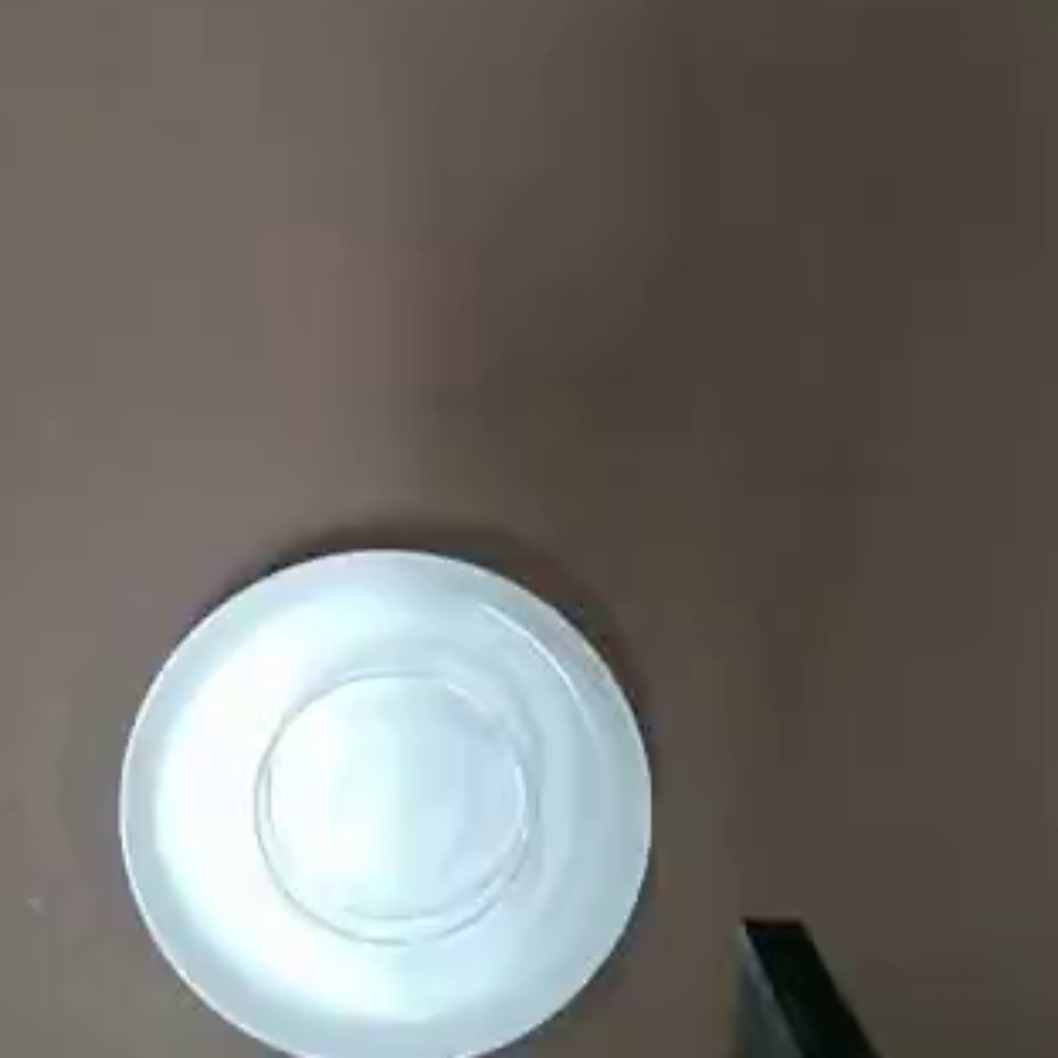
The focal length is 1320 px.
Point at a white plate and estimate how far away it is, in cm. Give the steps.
Location: (388, 791)
Edges: (123, 812), (649, 812)
Size in the image = 649 - 123 = 526 px
Real size ≈ 18.5 cm
Distance = focal length * real size / size in the image = 1320 * 18.5 / 526 = 46.4 cm
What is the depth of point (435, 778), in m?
0.473
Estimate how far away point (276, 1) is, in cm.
46.0
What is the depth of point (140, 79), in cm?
46.2
